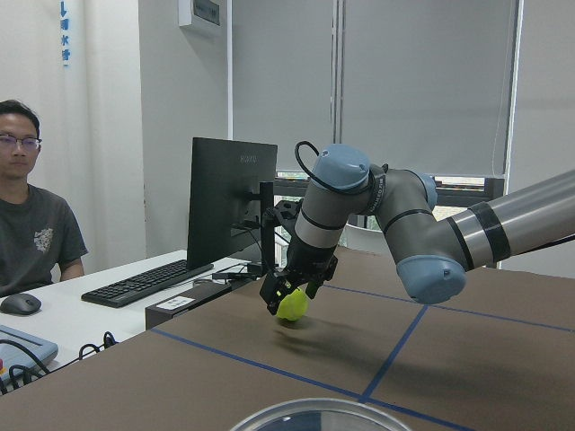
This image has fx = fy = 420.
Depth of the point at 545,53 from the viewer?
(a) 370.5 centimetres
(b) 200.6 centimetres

(b)

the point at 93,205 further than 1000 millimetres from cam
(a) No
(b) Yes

(b)

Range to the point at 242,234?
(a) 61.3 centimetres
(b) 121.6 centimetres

(b)

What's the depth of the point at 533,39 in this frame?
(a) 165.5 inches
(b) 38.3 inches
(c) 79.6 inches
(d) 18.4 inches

(c)

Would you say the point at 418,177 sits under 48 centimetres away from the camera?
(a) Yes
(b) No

(b)

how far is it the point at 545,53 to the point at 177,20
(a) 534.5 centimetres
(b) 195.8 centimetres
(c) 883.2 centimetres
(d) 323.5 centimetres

(b)

